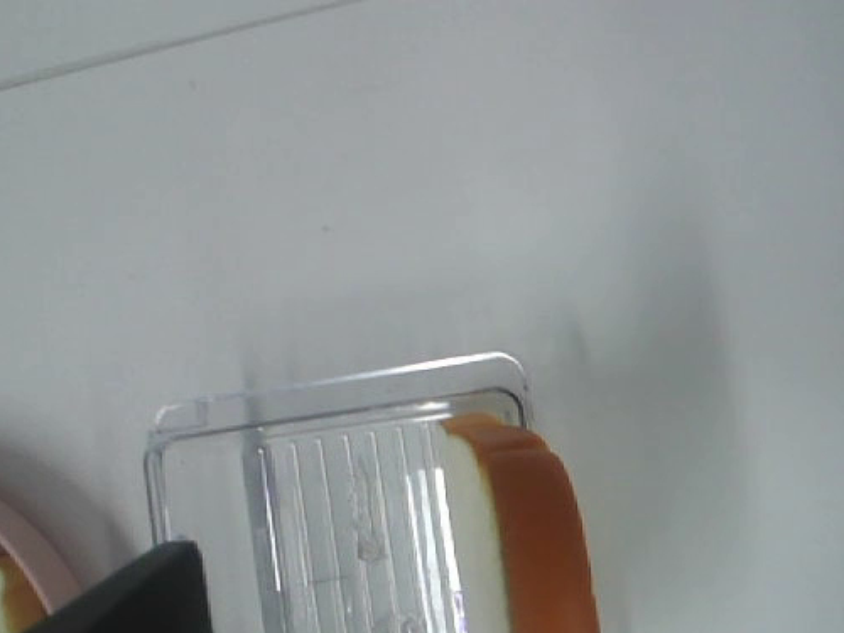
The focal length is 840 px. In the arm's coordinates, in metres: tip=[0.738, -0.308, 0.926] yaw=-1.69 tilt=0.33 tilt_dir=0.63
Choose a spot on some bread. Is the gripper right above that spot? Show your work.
Bread: pixel (10, 603)
Spot straight below the gripper: (632, 398)
Offset right in the image ≈ -0.232 m
Offset up in the image ≈ -0.082 m
Image right, in the arm's axes = (cos(yaw), sin(yaw)) = (cos(-1.69), sin(-1.69)) = (-0.119, -0.993)
Image up, in the arm's axes = (-sin(yaw), cos(yaw)) = (0.993, -0.119)
Move = offset right × image right + offset up × image up = -0.232 × (-0.119, -0.993) + (-0.082) × (0.993, -0.119) = (-0.054, 0.240) m
Target = tip + move = (0.738, -0.308) + (-0.054, 0.240) = (0.684, -0.068) m
Distance to move = √((-0.054)² + 0.240²) = 0.246 m
Lined up (within 0.02 m)? 0.246 ≥ 0.02, so no
